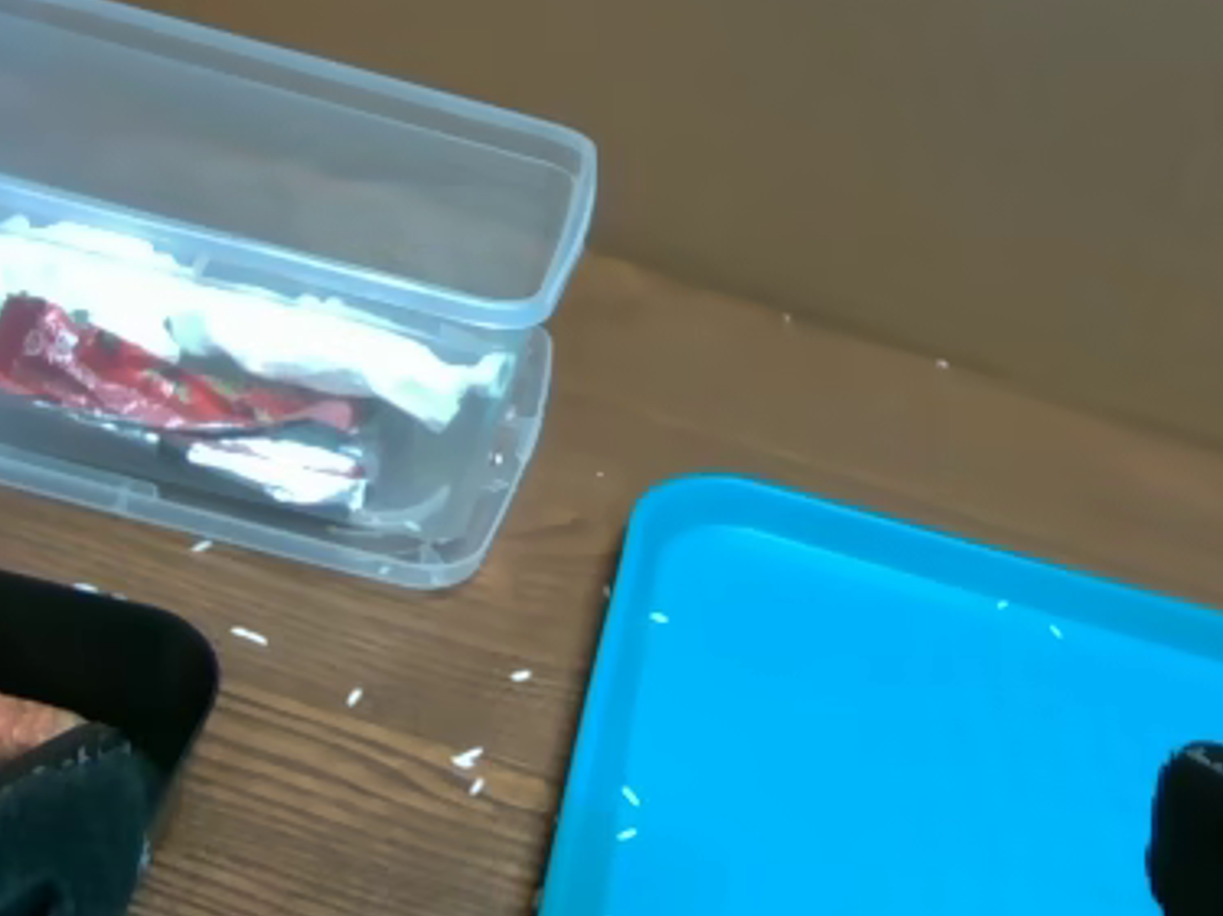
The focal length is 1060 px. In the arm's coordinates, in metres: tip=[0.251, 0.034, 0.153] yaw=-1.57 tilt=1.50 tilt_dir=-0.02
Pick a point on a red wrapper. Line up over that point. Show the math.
Red wrapper: pixel (50, 360)
Going straight down, the gripper lands: below the picture
Gap right in the picture ≈ -0.160 m
Gap up in the picture ≈ 0.227 m
Picture right, in the arm's axes = (cos(yaw), sin(yaw)) = (cos(-1.57), sin(-1.57)) = (0.001, -1.000)
Picture up, in the arm's axes = (-sin(yaw), cos(yaw)) = (1.000, 0.001)
Move = gap right × picture right + gap up × picture up = -0.160 × (0.001, -1.000) + 0.227 × (1.000, 0.001) = (0.227, 0.160) m
Target = tip + move = (0.251, 0.034) + (0.227, 0.160) = (0.478, 0.194) m
Distance to move = √(0.227² + 0.160²) = 0.278 m
Lined up before moving (within 0.02 m)? 0.278 ≥ 0.02, so no
